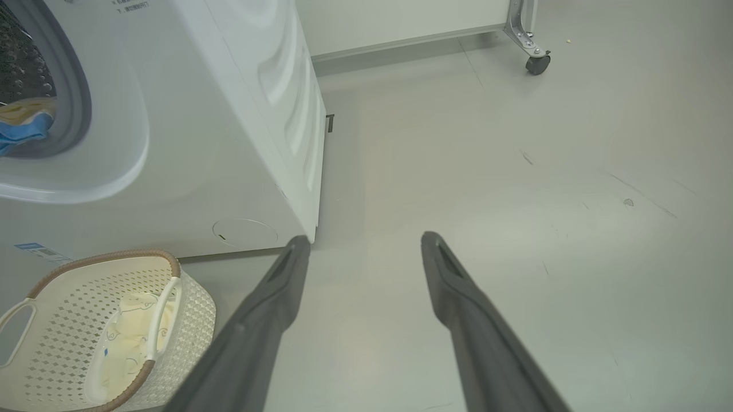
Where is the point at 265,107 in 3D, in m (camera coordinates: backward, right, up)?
(-0.375, -0.133, 0.131)

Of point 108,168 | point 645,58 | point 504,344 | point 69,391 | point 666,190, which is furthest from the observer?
point 645,58

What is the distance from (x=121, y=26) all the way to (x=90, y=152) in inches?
8.76

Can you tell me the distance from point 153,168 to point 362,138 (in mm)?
472

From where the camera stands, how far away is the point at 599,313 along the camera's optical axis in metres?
0.418

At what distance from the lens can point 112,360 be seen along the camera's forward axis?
0.446 meters

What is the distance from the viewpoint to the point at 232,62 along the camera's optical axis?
0.299 m

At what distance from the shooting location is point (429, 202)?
0.584 meters

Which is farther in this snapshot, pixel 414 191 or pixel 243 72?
pixel 414 191

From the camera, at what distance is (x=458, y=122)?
0.714 m

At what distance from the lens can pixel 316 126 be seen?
662mm

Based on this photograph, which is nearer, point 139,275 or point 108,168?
point 108,168

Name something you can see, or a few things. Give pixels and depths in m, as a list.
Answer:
- washing machine (189, 142): 0.329 m
- castor-wheeled metal leg (529, 39): 0.785 m

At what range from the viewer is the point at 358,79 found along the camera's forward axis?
0.904 meters

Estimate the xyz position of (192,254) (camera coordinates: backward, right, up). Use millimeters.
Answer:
(-552, -339, -93)

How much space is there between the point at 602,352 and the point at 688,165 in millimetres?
447

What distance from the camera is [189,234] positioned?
1.607ft

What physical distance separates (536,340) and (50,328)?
2.522 ft
